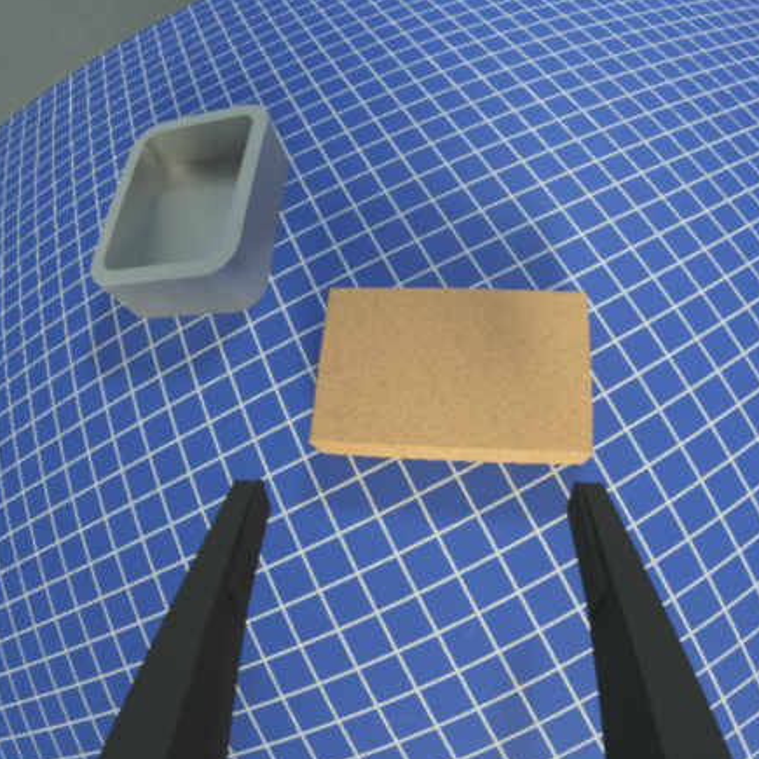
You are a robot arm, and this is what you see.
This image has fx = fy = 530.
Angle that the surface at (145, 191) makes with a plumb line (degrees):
0
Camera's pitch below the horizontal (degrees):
69
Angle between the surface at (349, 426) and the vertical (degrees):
90
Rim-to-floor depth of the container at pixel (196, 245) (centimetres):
2.7
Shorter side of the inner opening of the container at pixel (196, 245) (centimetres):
6.4
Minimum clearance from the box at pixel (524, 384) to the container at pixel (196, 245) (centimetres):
4.0
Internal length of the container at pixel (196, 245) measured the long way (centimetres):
8.5
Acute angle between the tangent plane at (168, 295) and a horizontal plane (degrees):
90
